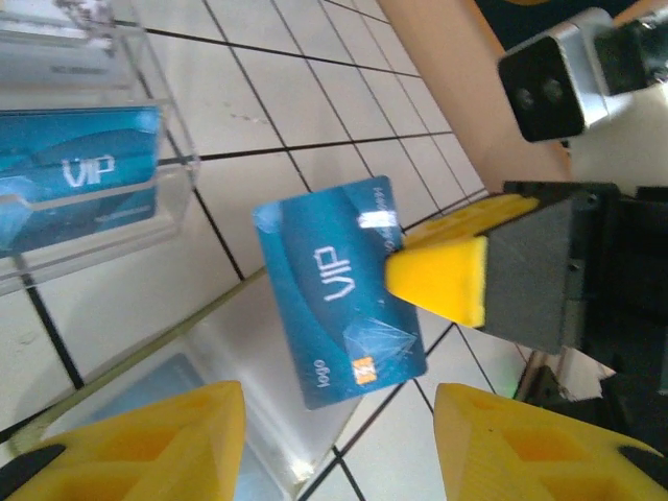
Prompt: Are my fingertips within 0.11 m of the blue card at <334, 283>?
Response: yep

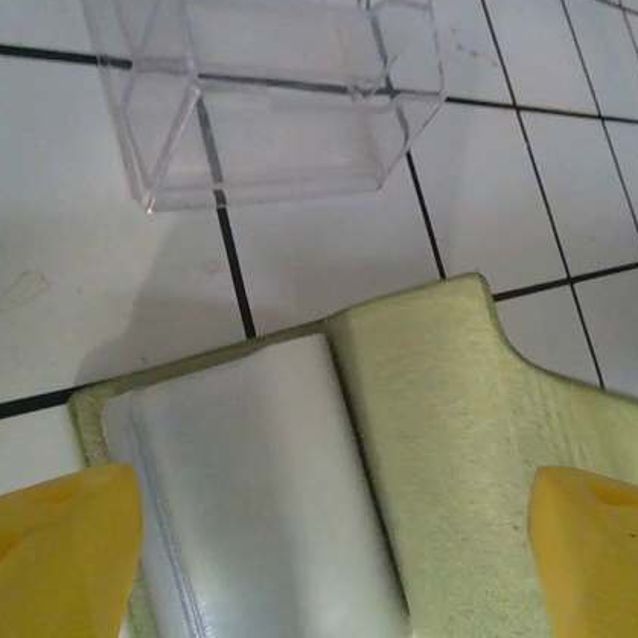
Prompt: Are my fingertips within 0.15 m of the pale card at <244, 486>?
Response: yep

